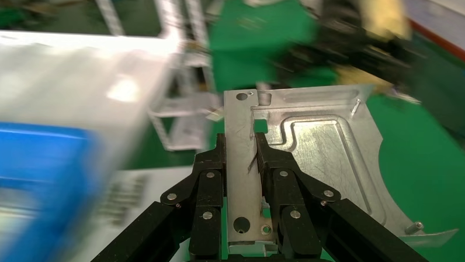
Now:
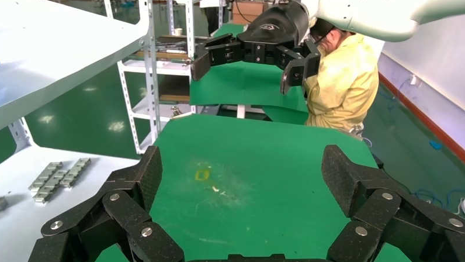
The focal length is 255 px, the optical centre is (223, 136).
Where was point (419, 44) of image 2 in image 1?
out of view
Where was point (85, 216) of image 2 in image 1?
on the gripper
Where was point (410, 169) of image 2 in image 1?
out of view
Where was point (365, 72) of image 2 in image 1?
out of view
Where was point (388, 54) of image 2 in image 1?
out of view
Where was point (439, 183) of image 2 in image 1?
out of view
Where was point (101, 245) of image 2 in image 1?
on the gripper
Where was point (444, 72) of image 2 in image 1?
out of view
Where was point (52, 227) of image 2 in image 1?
on the gripper
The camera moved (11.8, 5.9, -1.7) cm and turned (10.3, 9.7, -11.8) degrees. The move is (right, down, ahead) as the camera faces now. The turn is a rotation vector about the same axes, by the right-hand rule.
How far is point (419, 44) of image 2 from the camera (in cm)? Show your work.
Match in image 1: out of view, so can't triangulate
Depth ≈ 304.6 cm
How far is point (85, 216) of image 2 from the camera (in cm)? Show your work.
Match in image 1: it moves with the camera, so can't triangulate
Depth ≈ 9.8 cm
